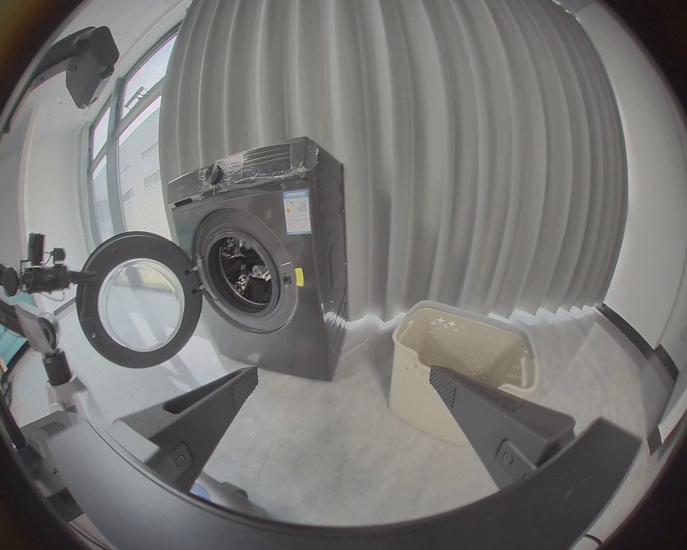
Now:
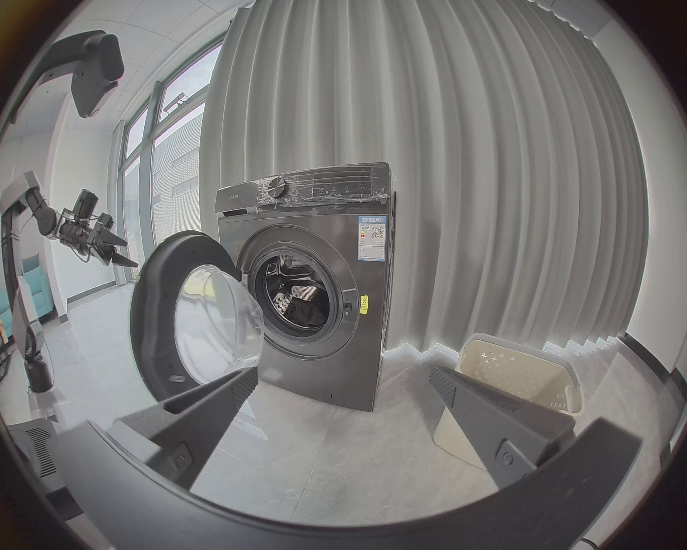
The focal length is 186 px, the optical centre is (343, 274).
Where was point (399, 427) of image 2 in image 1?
[356, 395]
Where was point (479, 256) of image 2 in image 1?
[434, 224]
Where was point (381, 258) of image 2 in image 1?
[308, 230]
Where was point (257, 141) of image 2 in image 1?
[210, 128]
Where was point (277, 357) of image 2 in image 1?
[239, 335]
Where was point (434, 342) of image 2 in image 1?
[398, 312]
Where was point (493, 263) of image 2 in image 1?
[451, 231]
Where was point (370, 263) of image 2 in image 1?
[298, 236]
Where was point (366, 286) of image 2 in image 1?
[298, 259]
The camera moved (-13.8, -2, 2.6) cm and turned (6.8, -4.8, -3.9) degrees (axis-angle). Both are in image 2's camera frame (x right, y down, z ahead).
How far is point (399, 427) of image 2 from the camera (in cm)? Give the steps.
In image 1: (356, 395)
Lens distortion: too large to triangulate
Estimated depth ~ 55.0 cm
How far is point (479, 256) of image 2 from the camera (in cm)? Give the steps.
In image 1: (434, 224)
Lens distortion: too large to triangulate
Estimated depth ~ 75.3 cm
